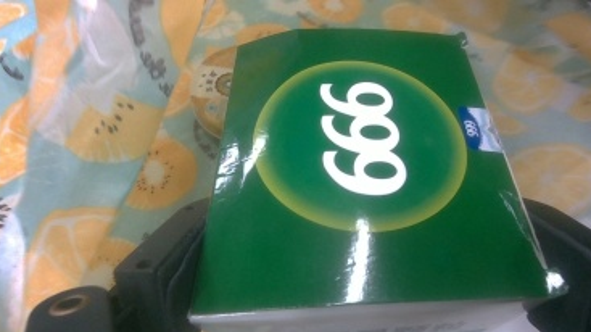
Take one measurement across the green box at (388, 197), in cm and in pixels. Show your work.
Real size: about 6.4 cm
Edges: (213, 197), (519, 197)
Apparent size = 519 - 213 = 306 px
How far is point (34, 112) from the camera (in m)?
0.203
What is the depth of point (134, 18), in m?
0.243
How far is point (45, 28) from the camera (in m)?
0.230
